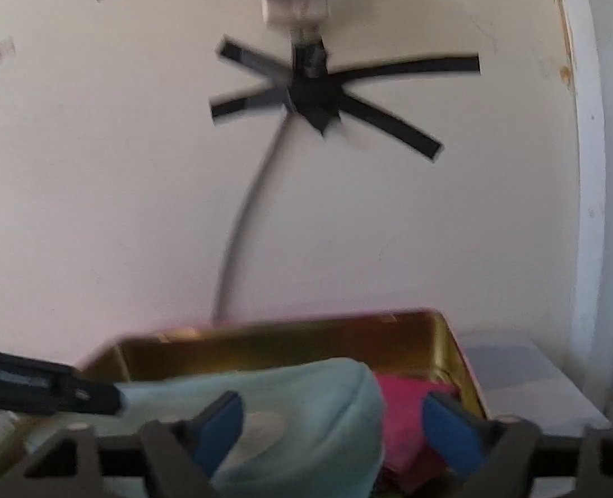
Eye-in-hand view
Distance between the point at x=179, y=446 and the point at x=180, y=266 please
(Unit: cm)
29.3
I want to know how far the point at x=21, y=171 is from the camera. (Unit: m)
0.337
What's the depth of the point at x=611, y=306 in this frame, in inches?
12.3
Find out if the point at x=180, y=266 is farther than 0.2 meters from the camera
yes
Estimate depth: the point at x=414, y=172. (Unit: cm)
33.7
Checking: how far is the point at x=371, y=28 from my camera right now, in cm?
30.9
